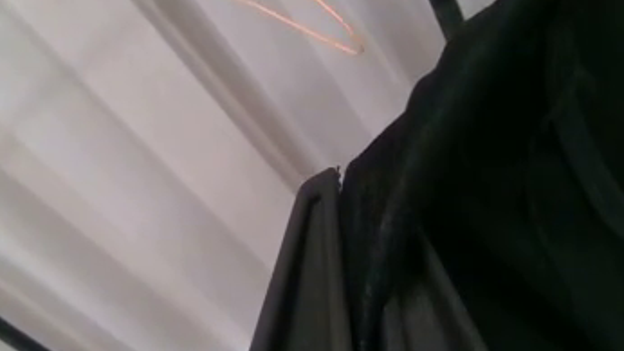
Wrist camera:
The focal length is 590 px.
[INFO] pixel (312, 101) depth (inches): 49.6
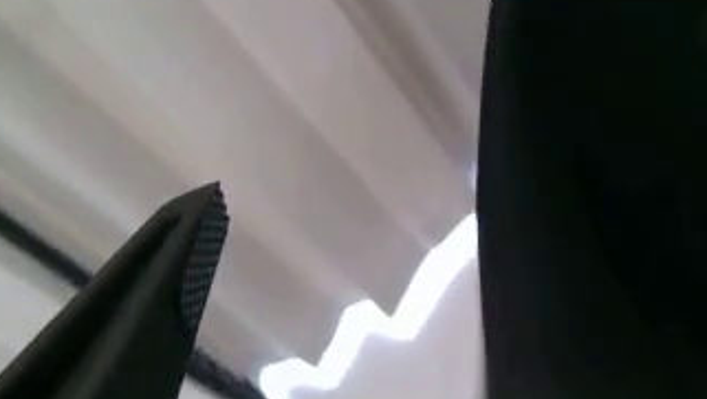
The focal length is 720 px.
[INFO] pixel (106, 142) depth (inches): 43.4
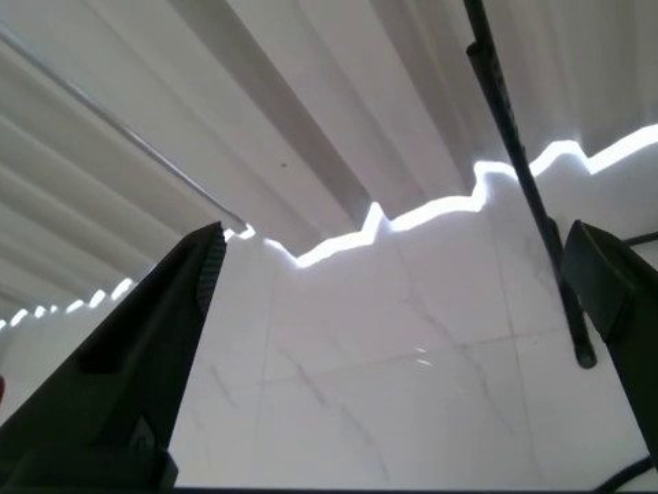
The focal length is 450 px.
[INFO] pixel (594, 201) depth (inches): 43.2
